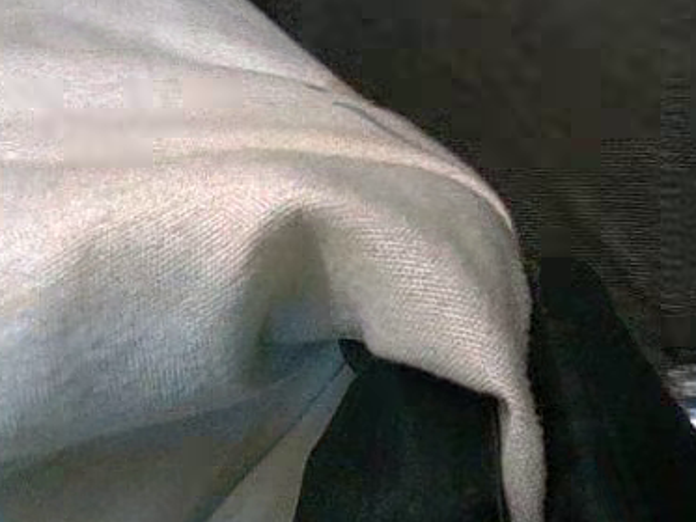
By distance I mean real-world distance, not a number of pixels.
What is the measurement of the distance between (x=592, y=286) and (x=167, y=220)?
0.134 ft

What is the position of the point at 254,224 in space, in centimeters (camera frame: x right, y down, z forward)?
(-0.8, -0.3, 6.7)

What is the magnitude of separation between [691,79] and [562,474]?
0.12 meters

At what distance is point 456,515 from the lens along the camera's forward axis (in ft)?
0.19

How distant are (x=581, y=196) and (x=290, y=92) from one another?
0.353ft

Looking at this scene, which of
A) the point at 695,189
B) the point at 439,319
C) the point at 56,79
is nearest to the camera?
the point at 439,319

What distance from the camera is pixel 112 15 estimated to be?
12.4 centimetres

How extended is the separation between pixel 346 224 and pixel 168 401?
0.02 meters

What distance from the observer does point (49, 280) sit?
0.07 metres

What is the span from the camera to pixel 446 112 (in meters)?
0.22

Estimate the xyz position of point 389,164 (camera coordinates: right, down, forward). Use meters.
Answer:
(0.004, -0.010, 0.079)

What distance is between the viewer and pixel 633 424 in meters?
0.06

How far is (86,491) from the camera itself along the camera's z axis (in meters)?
0.09

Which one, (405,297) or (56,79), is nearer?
(405,297)

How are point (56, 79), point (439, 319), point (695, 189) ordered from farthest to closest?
1. point (695, 189)
2. point (56, 79)
3. point (439, 319)

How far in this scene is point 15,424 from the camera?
0.224 feet

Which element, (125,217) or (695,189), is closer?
(125,217)

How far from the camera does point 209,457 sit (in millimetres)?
90

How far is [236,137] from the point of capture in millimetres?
83

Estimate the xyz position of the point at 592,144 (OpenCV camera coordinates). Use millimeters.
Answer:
(58, -28, 176)

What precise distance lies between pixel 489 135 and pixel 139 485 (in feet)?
0.47

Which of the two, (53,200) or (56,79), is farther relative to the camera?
(56,79)
